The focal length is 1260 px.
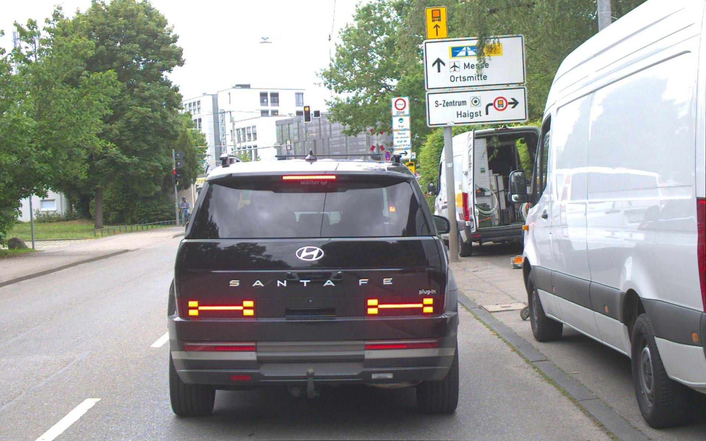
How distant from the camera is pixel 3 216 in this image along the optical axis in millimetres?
35168

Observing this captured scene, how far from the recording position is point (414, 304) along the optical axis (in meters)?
7.45

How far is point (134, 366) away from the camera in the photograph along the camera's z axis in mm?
10915

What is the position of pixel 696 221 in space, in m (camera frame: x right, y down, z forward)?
(1.78, 0.03, 6.49)

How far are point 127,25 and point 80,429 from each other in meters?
54.7

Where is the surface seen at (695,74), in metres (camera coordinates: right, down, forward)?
(1.81, -0.74, 6.63)

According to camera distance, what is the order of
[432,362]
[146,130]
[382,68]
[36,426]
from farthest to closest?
[382,68], [146,130], [36,426], [432,362]

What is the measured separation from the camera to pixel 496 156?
25496 mm

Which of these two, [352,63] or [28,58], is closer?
[28,58]

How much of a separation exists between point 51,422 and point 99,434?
675mm

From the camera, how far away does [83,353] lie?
39.1ft

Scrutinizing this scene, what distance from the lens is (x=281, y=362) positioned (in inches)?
293

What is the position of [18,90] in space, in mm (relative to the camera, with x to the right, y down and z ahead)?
(-9128, -3417, 34647)

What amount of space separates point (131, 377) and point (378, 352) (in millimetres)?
3587

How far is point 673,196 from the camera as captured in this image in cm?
694

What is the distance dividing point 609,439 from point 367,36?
5684 centimetres

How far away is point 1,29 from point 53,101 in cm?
323

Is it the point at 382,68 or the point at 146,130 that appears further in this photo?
the point at 382,68

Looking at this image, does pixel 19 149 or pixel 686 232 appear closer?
pixel 686 232

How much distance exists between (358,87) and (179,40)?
955 cm

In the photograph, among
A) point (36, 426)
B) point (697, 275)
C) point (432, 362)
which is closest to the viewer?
point (697, 275)

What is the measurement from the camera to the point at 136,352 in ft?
39.7

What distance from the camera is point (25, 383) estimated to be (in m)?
10.2
